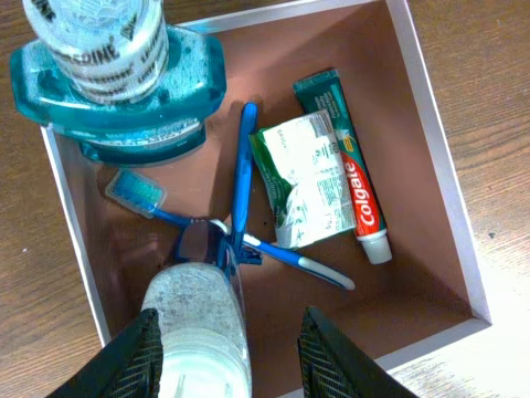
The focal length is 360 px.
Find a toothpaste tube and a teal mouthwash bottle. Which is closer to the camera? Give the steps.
Toothpaste tube: at (317, 88), depth ≈ 26.4 cm
Teal mouthwash bottle: at (118, 75), depth ≈ 9.2 cm
Depths: 9.2 < 26.4
Closer to the camera: teal mouthwash bottle
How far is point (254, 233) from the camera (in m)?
0.27
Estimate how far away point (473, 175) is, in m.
0.29
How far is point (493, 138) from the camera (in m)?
0.30
